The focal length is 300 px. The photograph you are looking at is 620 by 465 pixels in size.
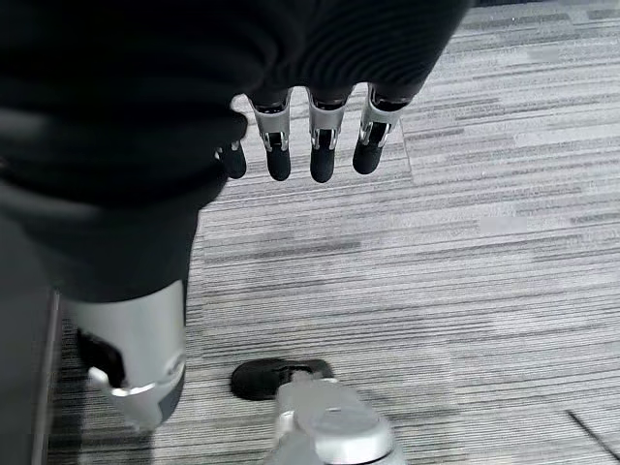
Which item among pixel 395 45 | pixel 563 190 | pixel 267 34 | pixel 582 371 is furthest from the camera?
pixel 563 190

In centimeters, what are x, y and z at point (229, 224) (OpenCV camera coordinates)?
(-14.2, -4.7, 66.6)

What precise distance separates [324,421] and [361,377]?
0.997 feet

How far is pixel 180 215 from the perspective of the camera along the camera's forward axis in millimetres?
64

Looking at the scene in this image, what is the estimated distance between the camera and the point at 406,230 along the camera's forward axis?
2.060 feet

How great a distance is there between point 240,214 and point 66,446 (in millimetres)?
543

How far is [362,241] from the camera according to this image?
628 millimetres

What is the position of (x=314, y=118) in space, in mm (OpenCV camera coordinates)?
(10, -66, 159)

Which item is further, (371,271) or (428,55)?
(371,271)

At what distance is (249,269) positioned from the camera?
24.93 inches

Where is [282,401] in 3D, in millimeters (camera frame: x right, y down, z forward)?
(-13, 171, 336)

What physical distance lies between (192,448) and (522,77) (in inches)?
40.98

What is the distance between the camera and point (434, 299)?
58.5 cm

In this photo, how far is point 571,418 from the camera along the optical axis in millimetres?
520

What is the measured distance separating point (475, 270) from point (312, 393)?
0.43 metres

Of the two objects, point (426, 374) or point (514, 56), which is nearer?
point (426, 374)

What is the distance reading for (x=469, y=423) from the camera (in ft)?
1.75

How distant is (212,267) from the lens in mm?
641

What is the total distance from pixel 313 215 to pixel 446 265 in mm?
282

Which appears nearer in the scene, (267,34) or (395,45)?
(267,34)

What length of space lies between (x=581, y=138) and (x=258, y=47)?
878 millimetres

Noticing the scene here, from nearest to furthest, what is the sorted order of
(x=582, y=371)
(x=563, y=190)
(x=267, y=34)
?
(x=267, y=34) → (x=582, y=371) → (x=563, y=190)

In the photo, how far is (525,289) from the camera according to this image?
0.58 m
